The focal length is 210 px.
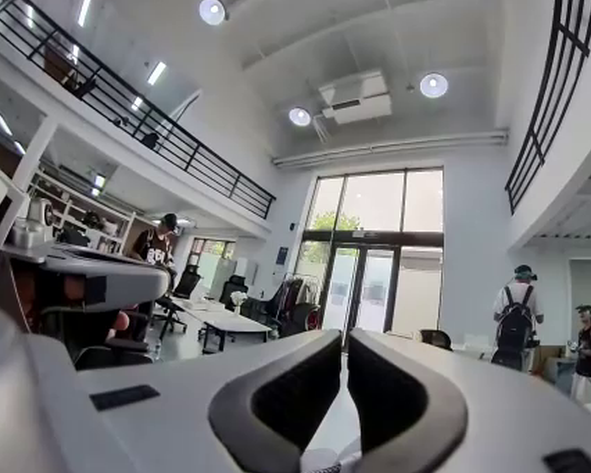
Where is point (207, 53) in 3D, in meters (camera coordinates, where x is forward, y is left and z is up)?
(4.394, 2.568, 4.624)

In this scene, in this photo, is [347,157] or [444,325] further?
[347,157]

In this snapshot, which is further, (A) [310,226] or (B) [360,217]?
(A) [310,226]

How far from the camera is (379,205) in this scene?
15.854ft

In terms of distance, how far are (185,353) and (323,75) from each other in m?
6.297

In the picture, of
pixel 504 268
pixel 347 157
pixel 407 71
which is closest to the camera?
pixel 504 268

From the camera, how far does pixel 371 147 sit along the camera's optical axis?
4.781m

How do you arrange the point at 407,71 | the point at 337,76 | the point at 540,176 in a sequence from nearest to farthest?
the point at 540,176
the point at 407,71
the point at 337,76

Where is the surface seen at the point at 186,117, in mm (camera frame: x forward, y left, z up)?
(4848, 2901, 2941)

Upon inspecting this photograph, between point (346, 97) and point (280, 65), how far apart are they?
2.325 m

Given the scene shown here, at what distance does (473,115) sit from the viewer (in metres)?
3.381

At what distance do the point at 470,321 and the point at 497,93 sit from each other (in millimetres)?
4561

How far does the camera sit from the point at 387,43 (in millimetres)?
3138

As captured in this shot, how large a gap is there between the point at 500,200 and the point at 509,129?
5.156ft

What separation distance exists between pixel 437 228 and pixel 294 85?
17.203 feet

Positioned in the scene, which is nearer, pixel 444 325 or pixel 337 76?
pixel 444 325

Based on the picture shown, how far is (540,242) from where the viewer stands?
86.06 inches

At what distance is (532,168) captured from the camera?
174.7cm

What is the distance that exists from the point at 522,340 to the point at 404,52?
5.386 metres

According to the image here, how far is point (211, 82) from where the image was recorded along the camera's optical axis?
4.889m

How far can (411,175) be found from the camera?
453.4cm

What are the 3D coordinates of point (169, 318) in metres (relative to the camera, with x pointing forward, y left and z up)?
(3.468, 2.235, -1.402)

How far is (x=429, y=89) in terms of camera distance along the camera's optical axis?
2909 mm
